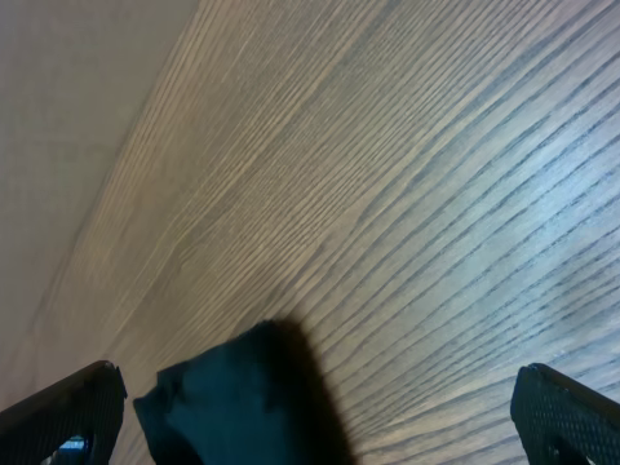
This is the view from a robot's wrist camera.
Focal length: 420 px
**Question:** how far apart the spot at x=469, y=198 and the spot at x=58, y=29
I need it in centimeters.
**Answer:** The distance of the spot at x=469, y=198 from the spot at x=58, y=29 is about 34.1 centimeters.

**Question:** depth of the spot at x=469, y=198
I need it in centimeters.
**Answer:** From the lens, the spot at x=469, y=198 is about 22.2 centimeters away.

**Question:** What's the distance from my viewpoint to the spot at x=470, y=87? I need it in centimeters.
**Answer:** The depth of the spot at x=470, y=87 is 22.0 centimeters.

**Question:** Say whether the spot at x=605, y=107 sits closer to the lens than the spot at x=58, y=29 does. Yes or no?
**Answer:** yes

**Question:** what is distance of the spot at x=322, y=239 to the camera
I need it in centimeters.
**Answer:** The spot at x=322, y=239 has a depth from the camera of 28.9 centimeters.

